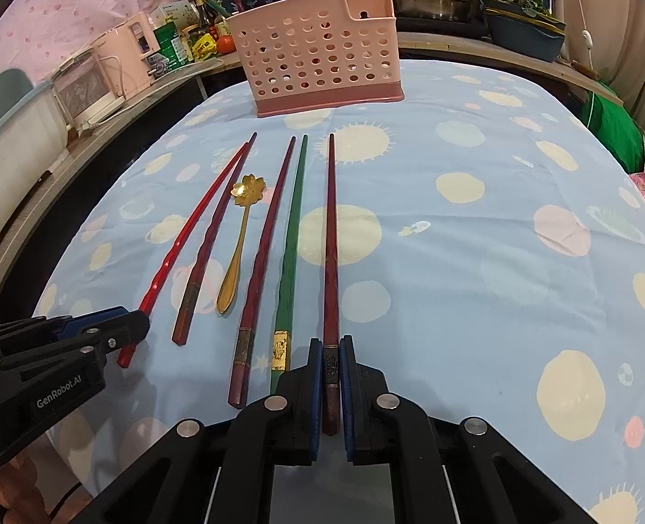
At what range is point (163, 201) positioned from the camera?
247 mm

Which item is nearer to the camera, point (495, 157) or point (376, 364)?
point (376, 364)

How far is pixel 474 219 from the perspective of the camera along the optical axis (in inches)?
6.19

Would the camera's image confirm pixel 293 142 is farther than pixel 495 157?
Yes

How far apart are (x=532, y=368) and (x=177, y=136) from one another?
49.2cm

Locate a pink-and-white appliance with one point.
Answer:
(101,76)

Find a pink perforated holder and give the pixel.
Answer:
(321, 62)

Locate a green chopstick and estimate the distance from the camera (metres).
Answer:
[292,244], 0.171 metres

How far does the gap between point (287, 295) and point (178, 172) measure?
23.0 cm

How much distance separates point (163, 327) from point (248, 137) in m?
0.23

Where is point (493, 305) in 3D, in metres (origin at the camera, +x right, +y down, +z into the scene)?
(0.085, 0.021, 0.122)

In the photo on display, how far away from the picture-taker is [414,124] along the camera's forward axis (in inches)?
9.44

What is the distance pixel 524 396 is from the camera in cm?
9.1

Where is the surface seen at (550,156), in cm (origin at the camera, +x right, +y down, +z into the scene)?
(20.9, -10.3, 18.5)

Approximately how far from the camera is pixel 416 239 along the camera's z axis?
157 millimetres

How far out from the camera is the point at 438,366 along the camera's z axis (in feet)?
0.36

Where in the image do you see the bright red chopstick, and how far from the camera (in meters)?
(170, 259), 0.190 meters

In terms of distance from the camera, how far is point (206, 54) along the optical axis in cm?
73.8

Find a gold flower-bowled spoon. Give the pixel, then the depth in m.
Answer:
[238,241], 0.186 m

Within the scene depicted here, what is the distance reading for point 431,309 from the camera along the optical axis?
0.13 metres

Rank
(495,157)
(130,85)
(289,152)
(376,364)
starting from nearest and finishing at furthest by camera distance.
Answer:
(376,364) → (495,157) → (289,152) → (130,85)

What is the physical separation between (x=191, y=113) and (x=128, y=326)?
0.47 meters
